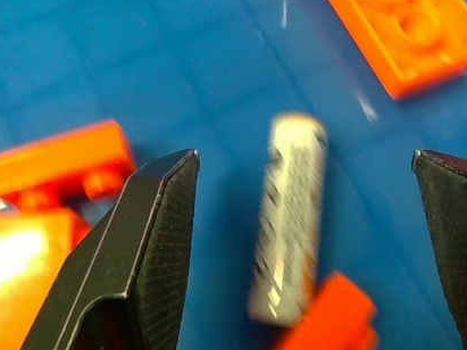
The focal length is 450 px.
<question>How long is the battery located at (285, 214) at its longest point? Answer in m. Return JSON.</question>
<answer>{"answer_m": 0.053}</answer>
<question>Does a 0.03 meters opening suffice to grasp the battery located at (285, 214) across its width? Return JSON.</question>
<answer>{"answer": true}</answer>
